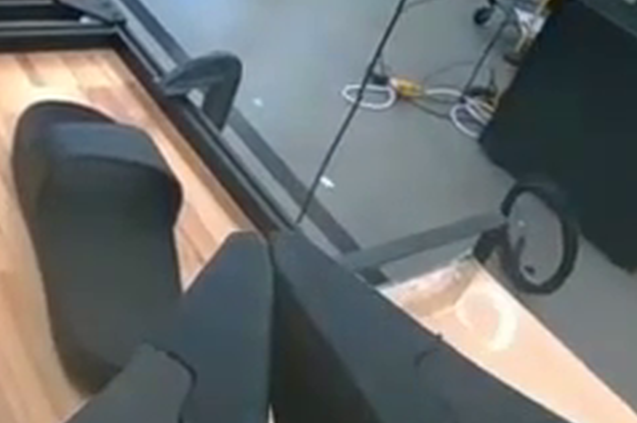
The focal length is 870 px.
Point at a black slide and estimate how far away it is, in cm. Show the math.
Location: (97, 182)
Endpoints: (35, 254), (175, 219)
Span in the image = √((175 - 35)² + (254 - 219)²) = 144 px
Actual span ≈ 10.3 cm
Distance = focal length × actual span / span in the image = 870 × 10.3 / 144 = 62.2 cm
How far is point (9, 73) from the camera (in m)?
0.774
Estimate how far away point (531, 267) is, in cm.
224.8
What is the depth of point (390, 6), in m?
3.505
